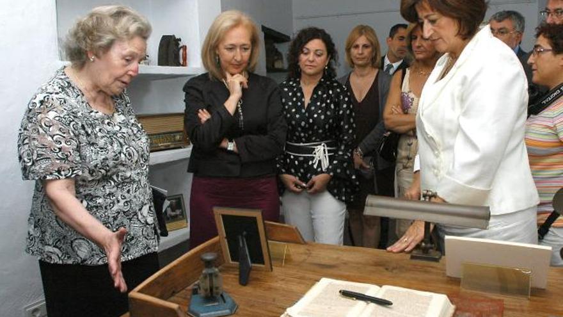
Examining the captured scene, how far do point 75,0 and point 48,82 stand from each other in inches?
63.0

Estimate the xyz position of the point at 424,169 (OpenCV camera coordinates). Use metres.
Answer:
(0.48, 0.04, 1.67)

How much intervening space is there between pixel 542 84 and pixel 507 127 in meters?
0.93

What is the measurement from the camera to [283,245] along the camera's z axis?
1.51m

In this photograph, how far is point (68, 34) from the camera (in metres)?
1.55

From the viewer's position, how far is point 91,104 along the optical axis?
158 centimetres

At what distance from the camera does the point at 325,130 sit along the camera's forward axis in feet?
8.30

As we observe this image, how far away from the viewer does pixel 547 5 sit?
9.34 ft

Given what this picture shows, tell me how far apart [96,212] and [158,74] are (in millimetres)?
1482

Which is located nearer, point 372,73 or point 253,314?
point 253,314

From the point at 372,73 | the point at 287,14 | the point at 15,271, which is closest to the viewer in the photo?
the point at 15,271

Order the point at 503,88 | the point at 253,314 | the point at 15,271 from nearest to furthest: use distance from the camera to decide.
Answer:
the point at 253,314
the point at 503,88
the point at 15,271

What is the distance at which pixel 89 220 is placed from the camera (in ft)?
4.56

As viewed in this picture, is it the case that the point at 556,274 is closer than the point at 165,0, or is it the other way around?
the point at 556,274

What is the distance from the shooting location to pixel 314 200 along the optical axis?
8.49 ft

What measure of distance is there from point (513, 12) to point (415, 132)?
1.47 metres

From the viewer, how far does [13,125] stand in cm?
211

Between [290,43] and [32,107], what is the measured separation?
5.21 ft

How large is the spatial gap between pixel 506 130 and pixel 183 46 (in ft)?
7.50

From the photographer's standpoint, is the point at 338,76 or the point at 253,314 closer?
the point at 253,314

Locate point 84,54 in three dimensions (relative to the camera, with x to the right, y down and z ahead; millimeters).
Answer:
(-616, -323, 1552)

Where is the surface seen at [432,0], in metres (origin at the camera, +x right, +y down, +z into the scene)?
(0.47, -0.49, 1.54)

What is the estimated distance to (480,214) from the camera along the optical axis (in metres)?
1.28
